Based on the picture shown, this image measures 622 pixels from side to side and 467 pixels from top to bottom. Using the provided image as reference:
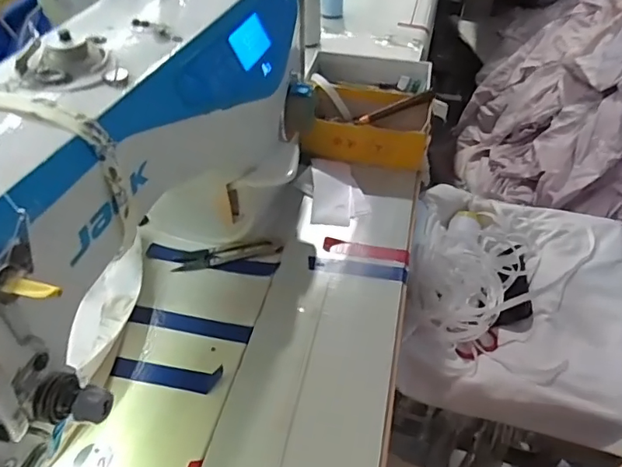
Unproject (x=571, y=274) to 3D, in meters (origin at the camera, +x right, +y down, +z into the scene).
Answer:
(0.387, 0.061, 0.732)

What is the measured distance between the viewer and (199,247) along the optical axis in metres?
0.505

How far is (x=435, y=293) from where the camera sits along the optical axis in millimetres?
737

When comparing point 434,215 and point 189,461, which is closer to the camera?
point 189,461

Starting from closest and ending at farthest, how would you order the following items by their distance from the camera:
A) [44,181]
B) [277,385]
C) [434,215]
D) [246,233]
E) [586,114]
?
[44,181]
[277,385]
[246,233]
[434,215]
[586,114]

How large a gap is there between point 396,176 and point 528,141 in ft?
3.209

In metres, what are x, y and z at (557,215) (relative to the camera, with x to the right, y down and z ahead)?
(0.407, -0.029, 0.815)

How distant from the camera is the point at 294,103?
47.4cm

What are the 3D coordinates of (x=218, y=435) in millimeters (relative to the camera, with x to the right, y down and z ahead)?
(-66, 145, 373)

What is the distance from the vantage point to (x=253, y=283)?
474 mm

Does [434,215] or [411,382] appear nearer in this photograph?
[411,382]

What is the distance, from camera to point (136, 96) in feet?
0.952

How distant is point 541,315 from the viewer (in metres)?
0.708

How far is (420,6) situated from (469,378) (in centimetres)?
103.2

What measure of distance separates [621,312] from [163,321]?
60.5 cm

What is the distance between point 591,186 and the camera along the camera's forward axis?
1226mm

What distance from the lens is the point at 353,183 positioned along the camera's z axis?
557 millimetres

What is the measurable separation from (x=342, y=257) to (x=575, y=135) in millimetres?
1026

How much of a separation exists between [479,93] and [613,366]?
1.188 meters

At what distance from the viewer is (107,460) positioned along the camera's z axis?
14.07 inches

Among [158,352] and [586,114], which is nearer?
[158,352]

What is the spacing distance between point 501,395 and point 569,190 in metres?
0.791

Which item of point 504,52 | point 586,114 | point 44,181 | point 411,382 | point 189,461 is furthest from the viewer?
point 504,52
